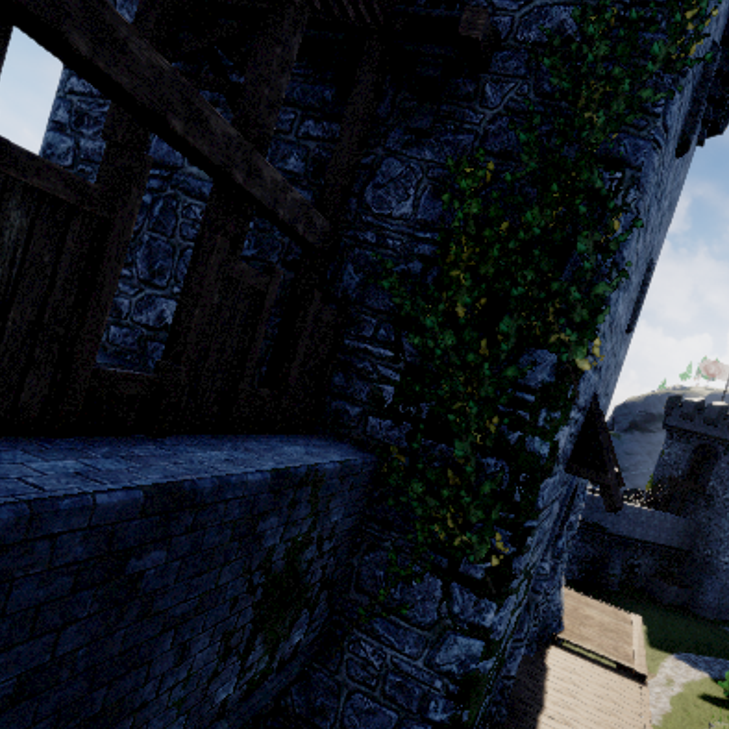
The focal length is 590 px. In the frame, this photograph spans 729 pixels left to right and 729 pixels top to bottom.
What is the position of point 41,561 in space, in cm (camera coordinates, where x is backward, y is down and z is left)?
(-300, 97, 155)

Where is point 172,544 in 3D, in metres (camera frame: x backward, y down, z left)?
(-3.96, 1.20, 1.24)

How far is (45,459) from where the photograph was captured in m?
3.58

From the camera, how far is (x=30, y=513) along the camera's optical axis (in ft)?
9.41

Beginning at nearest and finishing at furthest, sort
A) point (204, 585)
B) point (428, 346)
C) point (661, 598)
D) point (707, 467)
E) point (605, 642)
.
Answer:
point (204, 585) < point (428, 346) < point (605, 642) < point (661, 598) < point (707, 467)

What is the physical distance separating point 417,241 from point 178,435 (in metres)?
4.18

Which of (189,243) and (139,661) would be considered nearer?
(139,661)

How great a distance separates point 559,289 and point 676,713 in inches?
1037

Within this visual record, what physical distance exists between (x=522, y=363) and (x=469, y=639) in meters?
3.50

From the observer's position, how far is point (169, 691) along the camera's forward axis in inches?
174

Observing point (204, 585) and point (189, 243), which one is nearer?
point (204, 585)

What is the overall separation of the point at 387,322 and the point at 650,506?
159 ft

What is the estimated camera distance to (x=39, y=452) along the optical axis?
3.69m

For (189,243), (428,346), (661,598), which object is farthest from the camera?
(661,598)

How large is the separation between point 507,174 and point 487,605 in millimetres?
5319

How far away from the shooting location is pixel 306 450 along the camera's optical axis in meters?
6.46

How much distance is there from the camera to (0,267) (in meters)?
3.54

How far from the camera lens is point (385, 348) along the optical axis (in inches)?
313

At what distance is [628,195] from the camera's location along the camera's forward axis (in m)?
7.01

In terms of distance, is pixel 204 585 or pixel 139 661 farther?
pixel 204 585

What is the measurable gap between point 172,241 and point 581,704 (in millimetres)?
11319

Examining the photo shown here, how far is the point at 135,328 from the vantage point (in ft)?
32.0

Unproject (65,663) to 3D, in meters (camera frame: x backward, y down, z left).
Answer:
(-3.34, 1.66, 1.63)
